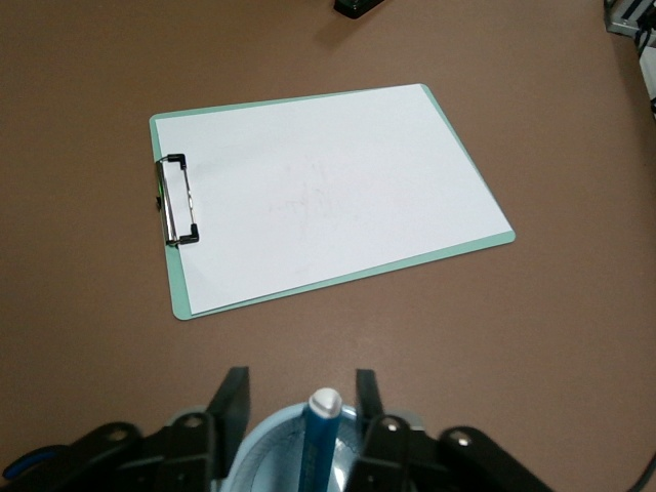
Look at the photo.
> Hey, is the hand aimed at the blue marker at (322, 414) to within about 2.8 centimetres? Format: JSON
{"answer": true}
